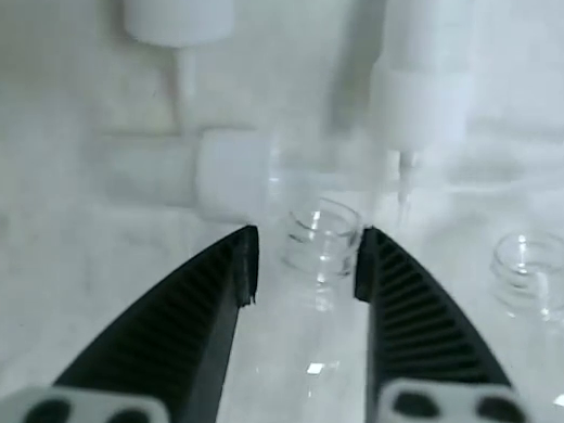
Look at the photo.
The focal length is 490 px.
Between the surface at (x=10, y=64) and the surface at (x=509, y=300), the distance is 159 millimeters.
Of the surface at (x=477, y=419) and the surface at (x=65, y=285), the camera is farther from the surface at (x=65, y=285).
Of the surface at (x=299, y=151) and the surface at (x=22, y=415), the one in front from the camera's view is the surface at (x=22, y=415).
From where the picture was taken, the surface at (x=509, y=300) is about 155 millimeters away.
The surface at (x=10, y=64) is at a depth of 126 millimeters.
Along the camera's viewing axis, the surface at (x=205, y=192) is 140 millimeters out.
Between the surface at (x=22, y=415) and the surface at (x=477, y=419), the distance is 68 millimeters.
